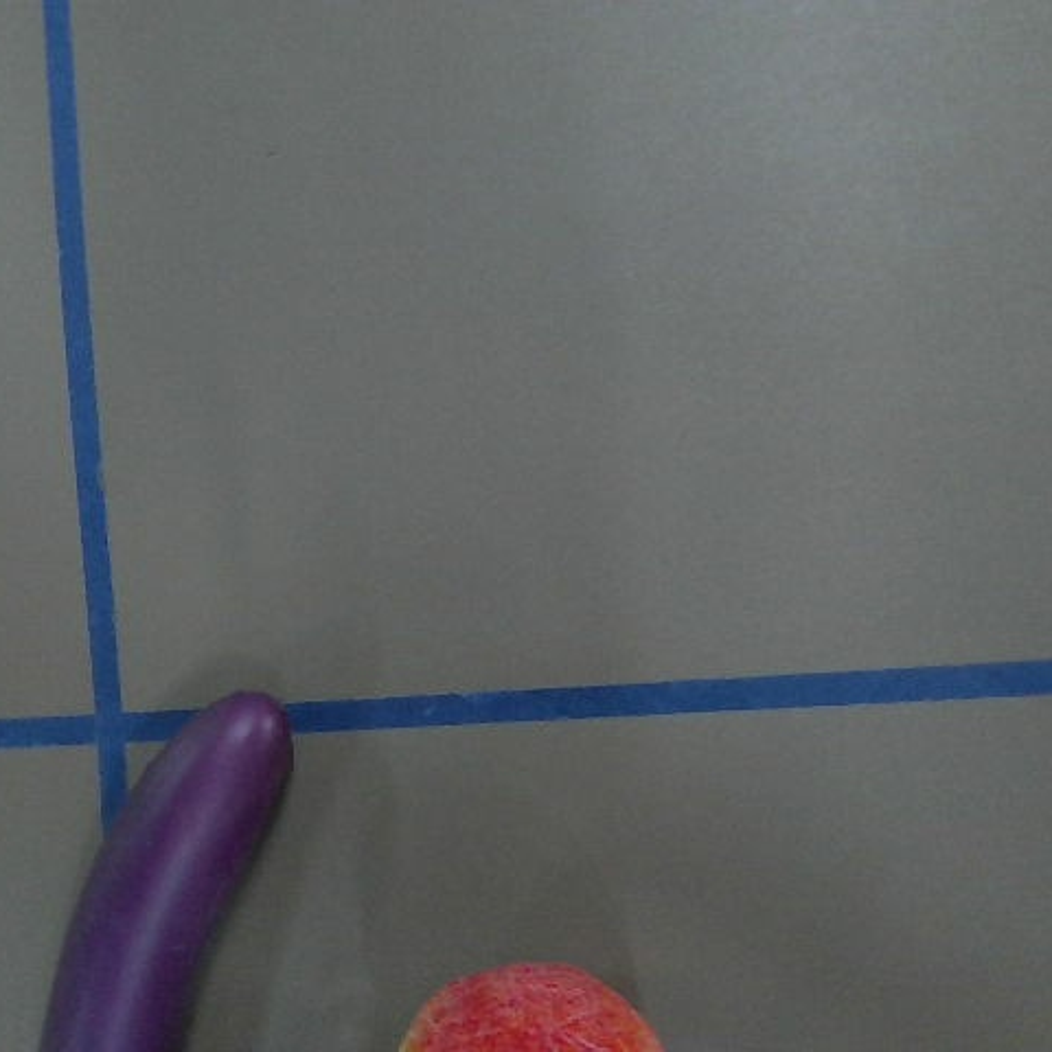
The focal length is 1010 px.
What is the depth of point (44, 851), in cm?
34.2
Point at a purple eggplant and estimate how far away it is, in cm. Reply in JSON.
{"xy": [172, 860], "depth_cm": 29.7}
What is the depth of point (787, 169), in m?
0.305
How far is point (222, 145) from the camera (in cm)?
33.8
